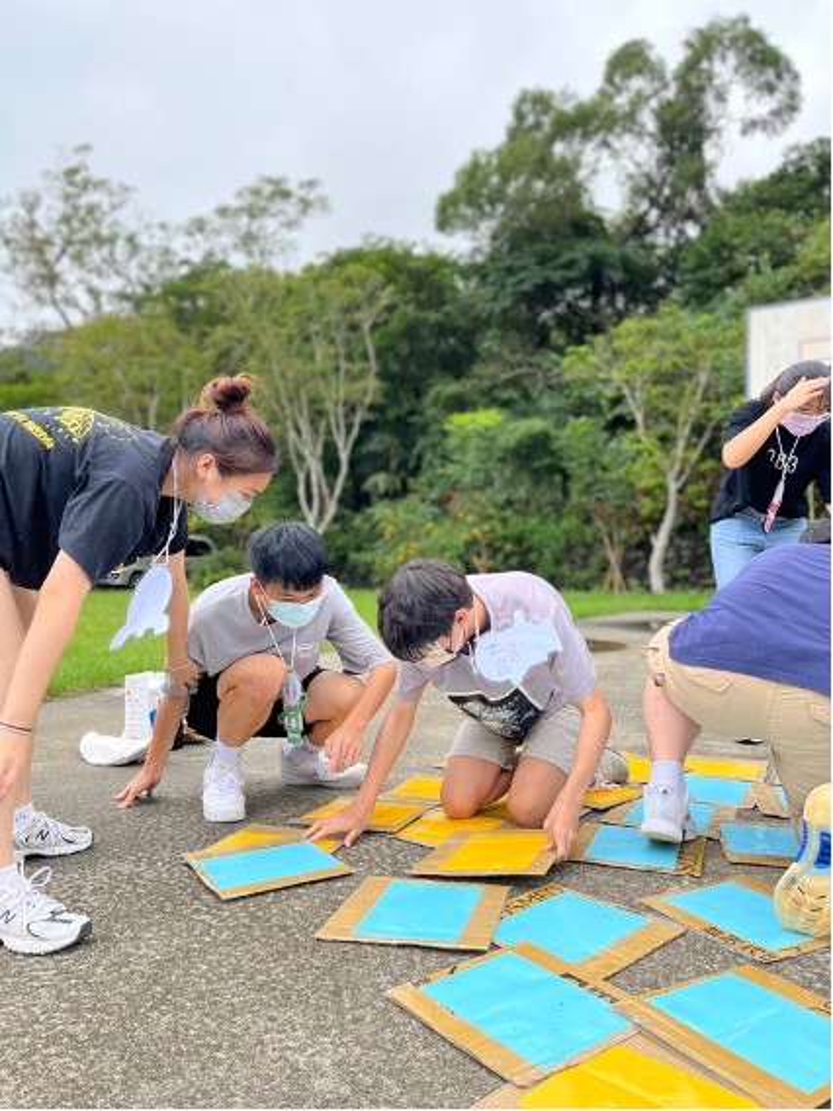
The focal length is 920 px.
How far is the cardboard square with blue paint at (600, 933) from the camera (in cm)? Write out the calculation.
Edges: (511, 900), (660, 948)
Physical size ≈ 30.3 cm
Size in pixels = √((660 − 511)² + (948 − 900)²) = 157 px
Depth = focal length × physical size / size in pixels = 920 × 30.3 / 157 = 177.6 cm
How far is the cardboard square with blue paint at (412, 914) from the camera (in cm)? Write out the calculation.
Edges: (338, 907), (499, 920)
Physical size ≈ 32.5 cm
Size in pixels = √((499 − 338)² + (920 − 907)²) = 162 px
Depth = focal length × physical size / size in pixels = 920 × 32.5 / 162 = 184.6 cm
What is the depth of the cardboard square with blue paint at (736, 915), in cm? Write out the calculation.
Edges: (644, 900), (828, 946)
Physical size ≈ 38.1 cm
Size in pixels = √((828 − 644)² + (946 − 900)²) = 190 px
Depth = focal length × physical size / size in pixels = 920 × 38.1 / 190 = 184.5 cm
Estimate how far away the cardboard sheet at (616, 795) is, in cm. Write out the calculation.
Edges: (583, 801), (641, 793)
Physical size ≈ 17.0 cm
Size in pixels = √((641 − 583)² + (801 − 793)²) = 59 px
Depth = focal length × physical size / size in pixels = 920 × 17.0 / 59 = 265.1 cm
